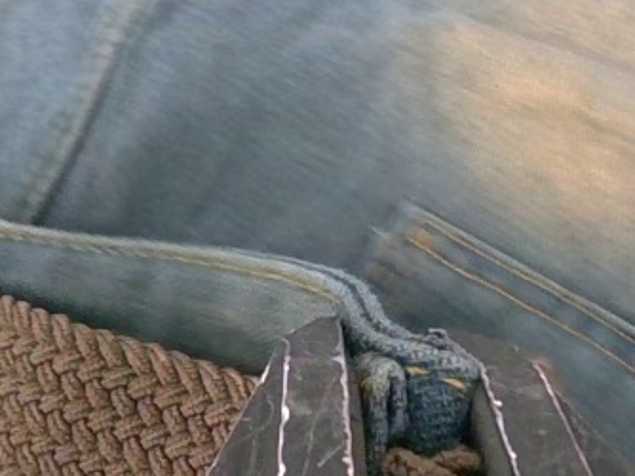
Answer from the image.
From the lens, pixel 544,318 is about 135 mm away.
Seen from the camera, pixel 352,52 lies further off than pixel 105,396 by about 72 mm.
How much farther pixel 430,200 is than pixel 118,275 from the camera: 23 mm.
The camera is separated from pixel 48,75 by 208 mm.
Pixel 238,63 has a depth from the camera of 189 mm.
